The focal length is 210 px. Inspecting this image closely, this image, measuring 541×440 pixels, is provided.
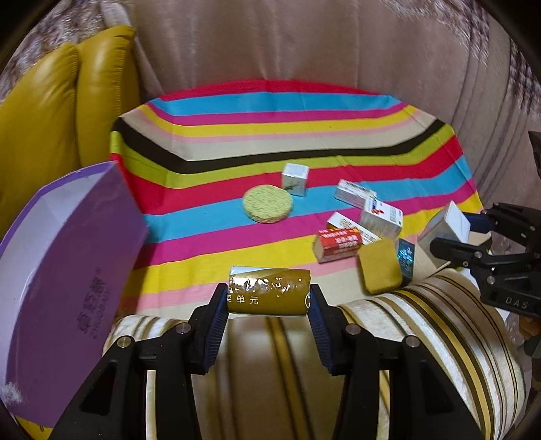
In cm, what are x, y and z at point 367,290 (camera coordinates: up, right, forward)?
(-6.9, 12.3, 22.7)

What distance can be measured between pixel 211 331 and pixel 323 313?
0.050 meters

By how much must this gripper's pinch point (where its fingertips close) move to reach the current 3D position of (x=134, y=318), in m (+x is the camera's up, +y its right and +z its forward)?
(-0.052, -0.136, 0.039)

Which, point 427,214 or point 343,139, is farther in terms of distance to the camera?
point 343,139

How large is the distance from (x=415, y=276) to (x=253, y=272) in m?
0.273

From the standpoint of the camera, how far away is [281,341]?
0.483 ft

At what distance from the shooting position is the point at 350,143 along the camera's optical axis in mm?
508

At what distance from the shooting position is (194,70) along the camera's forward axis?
1.366 feet

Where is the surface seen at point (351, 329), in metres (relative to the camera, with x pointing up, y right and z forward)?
(-0.039, 0.034, 0.074)

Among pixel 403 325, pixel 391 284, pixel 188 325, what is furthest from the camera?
pixel 391 284

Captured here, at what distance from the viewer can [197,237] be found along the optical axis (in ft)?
0.983

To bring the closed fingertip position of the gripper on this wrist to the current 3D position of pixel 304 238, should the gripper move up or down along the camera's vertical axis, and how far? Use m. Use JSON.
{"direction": "up", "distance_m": 0.028}

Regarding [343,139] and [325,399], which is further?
[343,139]

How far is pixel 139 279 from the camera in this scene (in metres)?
0.249

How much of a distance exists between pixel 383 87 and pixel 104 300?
2.985 ft

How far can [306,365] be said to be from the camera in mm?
127

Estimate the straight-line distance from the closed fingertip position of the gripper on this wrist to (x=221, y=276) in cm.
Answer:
14.3

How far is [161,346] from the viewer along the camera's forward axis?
0.207 ft

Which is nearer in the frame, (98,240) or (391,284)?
(98,240)

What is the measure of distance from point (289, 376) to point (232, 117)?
1.880 feet

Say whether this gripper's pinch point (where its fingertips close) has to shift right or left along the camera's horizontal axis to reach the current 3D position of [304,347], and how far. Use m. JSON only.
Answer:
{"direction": "right", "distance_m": 0.029}

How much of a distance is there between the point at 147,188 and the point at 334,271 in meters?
0.340

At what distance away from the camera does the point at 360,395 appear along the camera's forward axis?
4.3cm

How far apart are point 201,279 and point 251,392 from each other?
0.562 ft

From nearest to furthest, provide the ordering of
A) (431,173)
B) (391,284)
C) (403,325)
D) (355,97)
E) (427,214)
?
(403,325), (391,284), (427,214), (431,173), (355,97)

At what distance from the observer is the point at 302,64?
457 millimetres

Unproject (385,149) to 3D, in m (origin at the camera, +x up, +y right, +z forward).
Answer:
(0.243, 0.343, 0.500)
